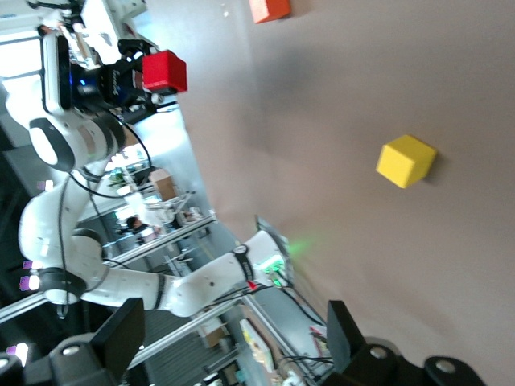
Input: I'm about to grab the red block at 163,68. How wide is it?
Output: The red block at 163,68 is roughly 0.063 meters across.
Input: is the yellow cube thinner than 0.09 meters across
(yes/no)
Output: yes
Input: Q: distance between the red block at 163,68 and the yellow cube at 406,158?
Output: Measured point to point, the red block at 163,68 and the yellow cube at 406,158 are 0.364 meters apart.
